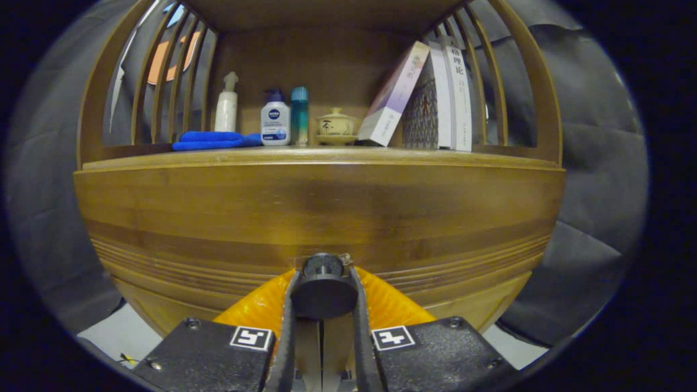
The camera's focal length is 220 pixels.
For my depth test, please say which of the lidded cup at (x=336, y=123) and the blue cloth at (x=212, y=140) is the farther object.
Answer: The lidded cup
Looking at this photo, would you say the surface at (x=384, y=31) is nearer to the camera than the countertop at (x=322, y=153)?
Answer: No
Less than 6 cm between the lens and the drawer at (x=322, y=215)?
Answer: No
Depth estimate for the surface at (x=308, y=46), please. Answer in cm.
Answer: About 38.9 cm
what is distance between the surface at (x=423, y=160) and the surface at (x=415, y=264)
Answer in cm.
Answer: About 8.7 cm
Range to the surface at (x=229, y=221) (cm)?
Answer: About 12.4 cm
